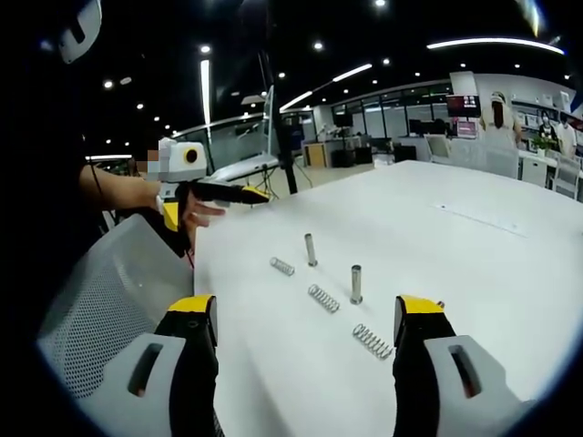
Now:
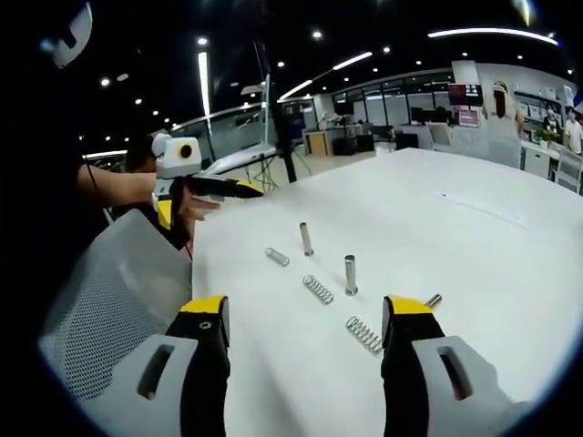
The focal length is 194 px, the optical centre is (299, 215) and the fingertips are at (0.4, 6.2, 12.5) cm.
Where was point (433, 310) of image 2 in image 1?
[443, 310]
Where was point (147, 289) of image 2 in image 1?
[147, 295]
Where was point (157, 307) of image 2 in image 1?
[156, 312]
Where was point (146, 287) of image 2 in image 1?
[146, 292]
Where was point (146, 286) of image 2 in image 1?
[146, 291]
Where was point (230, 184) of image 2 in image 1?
[236, 190]
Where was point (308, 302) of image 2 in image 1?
[313, 311]
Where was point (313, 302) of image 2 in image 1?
[319, 311]
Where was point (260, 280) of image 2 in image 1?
[264, 289]
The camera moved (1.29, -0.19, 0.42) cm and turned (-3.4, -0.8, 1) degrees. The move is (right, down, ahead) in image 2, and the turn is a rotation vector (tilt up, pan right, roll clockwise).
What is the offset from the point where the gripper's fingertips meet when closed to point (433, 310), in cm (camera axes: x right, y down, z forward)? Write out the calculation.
Match in image 1: (443, 310)
Lens distortion: too large to triangulate
Estimated depth ≈ 16.5 cm
Right of the camera ≈ 15.6 cm
Down from the camera ≈ 11.1 cm
Offset = (right, down, depth) − fingertips = (15.6, 11.1, 16.5) − (0.4, 6.2, 12.5) = (15.2, 4.9, 4.0) cm
Would closing now pinch that exact spot? no
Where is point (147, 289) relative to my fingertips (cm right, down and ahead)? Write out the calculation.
Match in image 1: (147, 295)
Lens distortion: too large to triangulate
Estimated depth ≈ 21.0 cm
Right of the camera ≈ -23.3 cm
Down from the camera ≈ 11.4 cm
Offset = (right, down, depth) − fingertips = (-23.3, 11.4, 21.0) − (0.4, 6.2, 12.5) = (-23.7, 5.2, 8.5) cm
Would closing now pinch that exact spot? no
